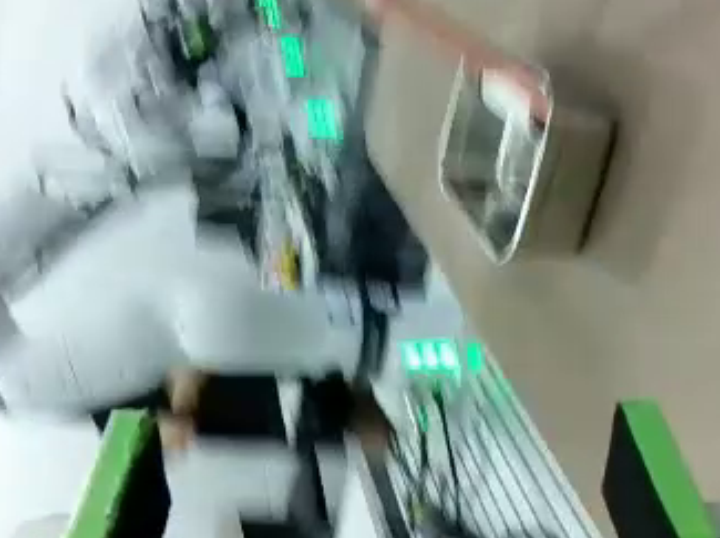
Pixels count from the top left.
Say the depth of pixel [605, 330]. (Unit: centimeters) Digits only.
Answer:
50.3
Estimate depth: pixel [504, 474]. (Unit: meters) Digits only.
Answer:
0.952
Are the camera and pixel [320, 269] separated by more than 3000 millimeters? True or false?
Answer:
False
